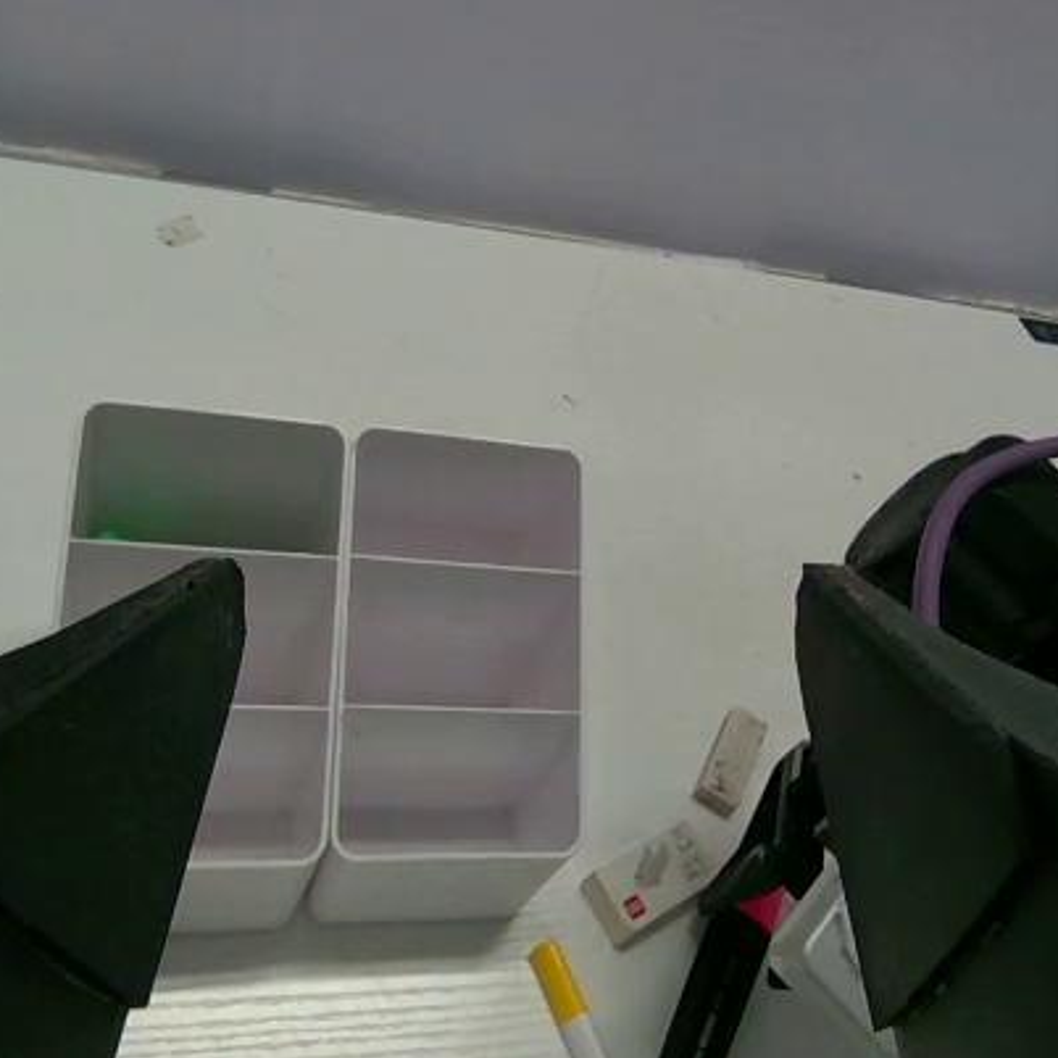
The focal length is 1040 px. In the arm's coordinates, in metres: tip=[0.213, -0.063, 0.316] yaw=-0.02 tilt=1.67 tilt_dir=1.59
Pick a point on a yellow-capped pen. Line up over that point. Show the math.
Yellow-capped pen: at (567, 1009)
Spot straight below the gripper: below the picture
Offset right in the picture ~ 0.116 m
Offset up in the picture ~ 0.043 m
Picture right, in the arm's axes = (cos(yaw), sin(yaw)) = (cos(-0.02), sin(-0.02)) = (1.000, -0.020)
Picture up, in the arm's axes = (-sin(yaw), cos(yaw)) = (0.020, 1.000)
Move = offset right * picture right + offset up * picture up = 0.116 * (1.000, -0.020) + 0.043 * (0.020, 1.000) = (0.117, 0.041) m
Target = tip + move = (0.213, -0.063) + (0.117, 0.041) = (0.330, -0.022) m
Distance to move = sqrt(0.117**2 + 0.041**2) = 0.124 m
Lined up already (within 0.02 m)? 0.124 >= 0.02, so no
